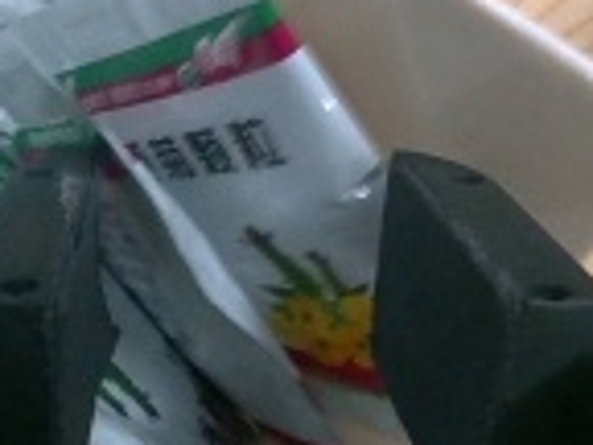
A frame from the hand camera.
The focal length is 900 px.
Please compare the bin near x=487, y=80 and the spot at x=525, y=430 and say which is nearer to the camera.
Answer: the spot at x=525, y=430
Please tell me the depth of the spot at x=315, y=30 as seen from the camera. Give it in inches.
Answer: 4.2in
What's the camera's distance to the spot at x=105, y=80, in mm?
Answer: 115mm
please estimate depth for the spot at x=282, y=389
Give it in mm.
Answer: 118mm
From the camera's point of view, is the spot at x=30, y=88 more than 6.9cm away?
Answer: yes
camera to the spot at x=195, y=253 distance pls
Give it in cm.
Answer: 11.4cm
